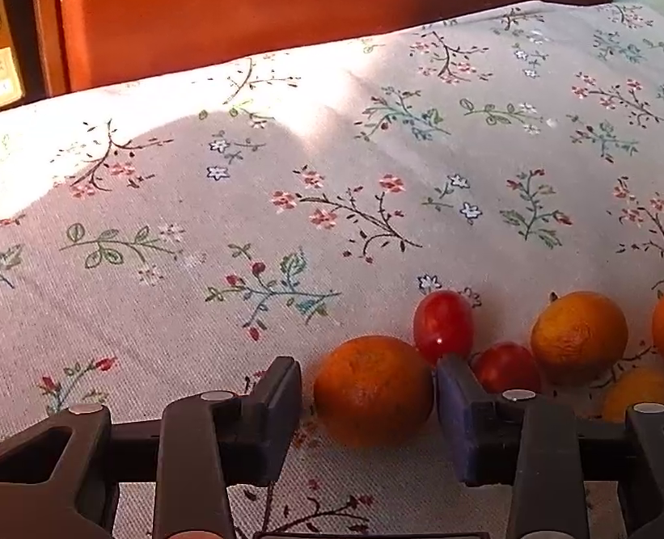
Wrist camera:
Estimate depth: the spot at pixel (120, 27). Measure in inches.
11 inches
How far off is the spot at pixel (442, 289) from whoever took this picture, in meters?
0.21 meters
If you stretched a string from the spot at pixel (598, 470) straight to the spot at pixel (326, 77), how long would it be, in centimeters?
25 centimeters
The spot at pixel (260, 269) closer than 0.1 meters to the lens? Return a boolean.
false
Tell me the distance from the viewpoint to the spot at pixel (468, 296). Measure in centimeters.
21 centimeters
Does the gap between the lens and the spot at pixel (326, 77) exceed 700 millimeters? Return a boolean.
false
